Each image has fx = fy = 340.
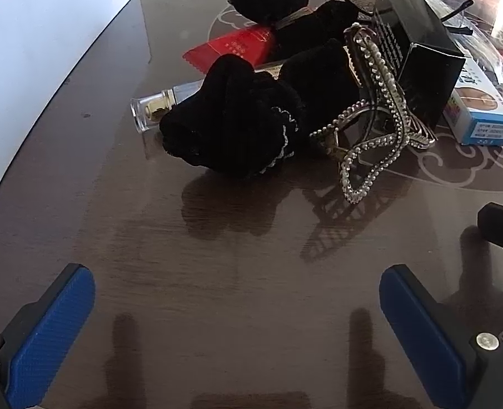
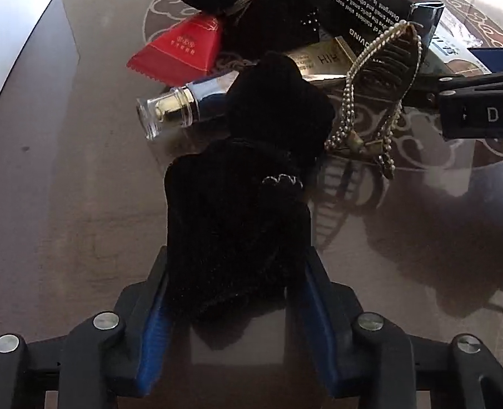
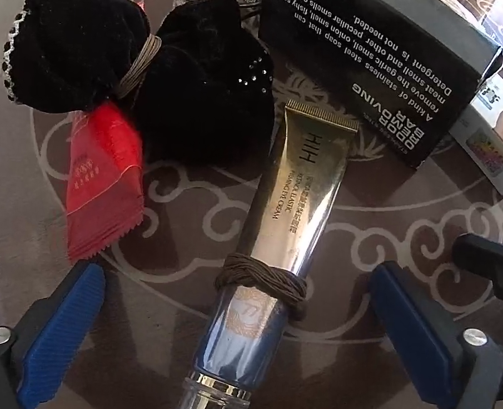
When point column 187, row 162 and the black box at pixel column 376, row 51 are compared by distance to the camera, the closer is the black box at pixel column 376, row 51.
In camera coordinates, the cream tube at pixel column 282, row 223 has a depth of 0.109 m.
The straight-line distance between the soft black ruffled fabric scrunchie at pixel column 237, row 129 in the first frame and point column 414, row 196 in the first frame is 0.091 m.
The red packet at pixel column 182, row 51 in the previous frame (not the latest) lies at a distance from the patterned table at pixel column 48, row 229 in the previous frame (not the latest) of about 0.114 m.
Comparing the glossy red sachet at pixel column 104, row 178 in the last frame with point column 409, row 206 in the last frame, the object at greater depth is point column 409, row 206 in the last frame.
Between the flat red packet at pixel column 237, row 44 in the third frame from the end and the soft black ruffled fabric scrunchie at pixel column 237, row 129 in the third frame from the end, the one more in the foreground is the soft black ruffled fabric scrunchie.
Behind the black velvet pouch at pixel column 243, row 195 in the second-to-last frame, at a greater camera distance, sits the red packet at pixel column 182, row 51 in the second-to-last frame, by 0.064 m.
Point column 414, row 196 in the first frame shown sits 0.154 m from the camera.
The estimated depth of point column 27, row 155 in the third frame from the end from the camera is 0.177 m.
